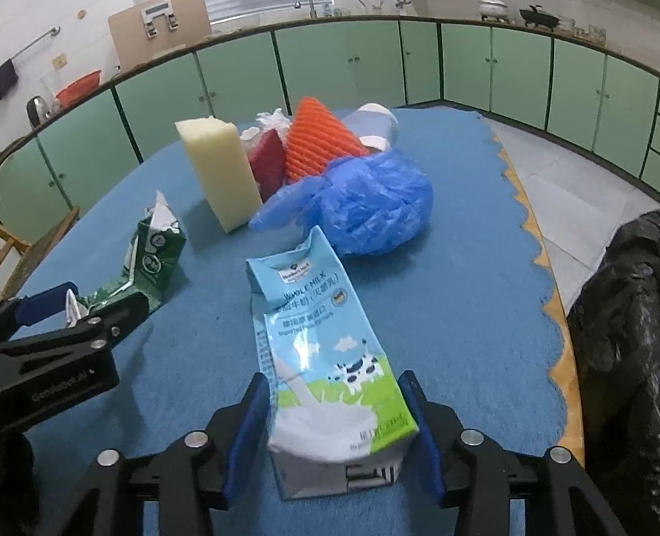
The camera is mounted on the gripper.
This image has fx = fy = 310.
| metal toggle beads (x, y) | Metal toggle beads not found |
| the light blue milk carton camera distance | 5 in |
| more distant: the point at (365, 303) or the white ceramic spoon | Not in frame |
